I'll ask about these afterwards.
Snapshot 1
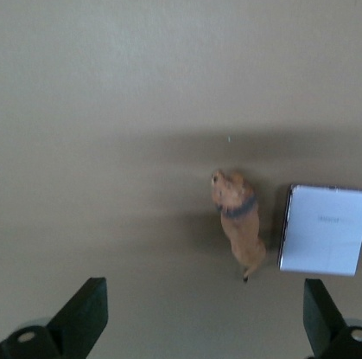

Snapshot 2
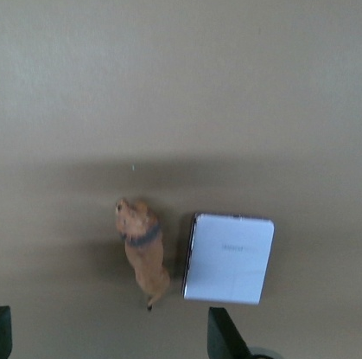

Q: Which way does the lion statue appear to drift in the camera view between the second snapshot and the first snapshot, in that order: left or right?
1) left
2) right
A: 2
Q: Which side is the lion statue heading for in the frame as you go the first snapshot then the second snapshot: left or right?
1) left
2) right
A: 1
